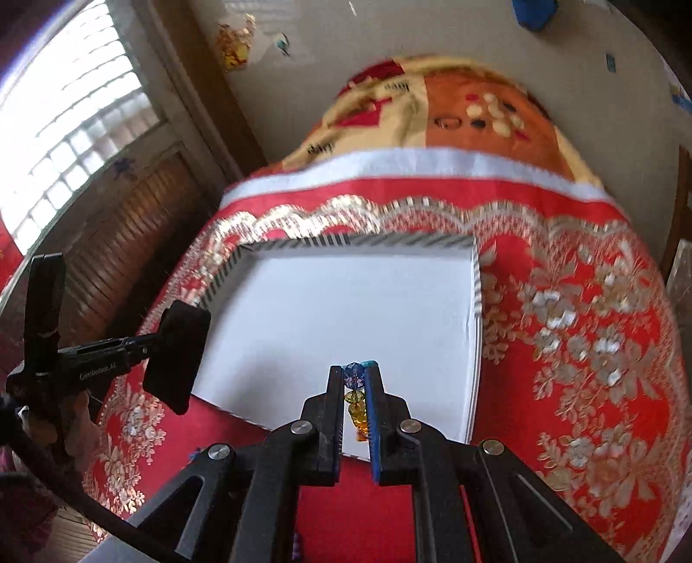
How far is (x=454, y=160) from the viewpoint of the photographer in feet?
0.979

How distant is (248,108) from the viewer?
0.604 metres

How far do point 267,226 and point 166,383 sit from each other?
284 mm

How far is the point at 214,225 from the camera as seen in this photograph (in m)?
0.481

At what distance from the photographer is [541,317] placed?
0.213 metres

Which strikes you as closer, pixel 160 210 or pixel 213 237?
pixel 213 237

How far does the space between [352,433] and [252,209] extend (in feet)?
1.319

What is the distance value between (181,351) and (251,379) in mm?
81

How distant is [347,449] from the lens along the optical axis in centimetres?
19.7

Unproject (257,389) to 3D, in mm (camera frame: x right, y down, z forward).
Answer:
(-94, 85, 257)

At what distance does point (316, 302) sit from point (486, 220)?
226mm

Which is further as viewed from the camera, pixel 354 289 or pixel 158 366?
pixel 354 289

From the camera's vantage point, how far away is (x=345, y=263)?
1.076 ft

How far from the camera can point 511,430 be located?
0.551 feet

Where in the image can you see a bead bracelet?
(357, 407)

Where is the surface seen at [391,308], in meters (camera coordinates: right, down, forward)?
(0.044, 0.001, 0.269)

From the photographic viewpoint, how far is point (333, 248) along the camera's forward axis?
332mm

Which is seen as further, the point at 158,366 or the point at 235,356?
the point at 235,356
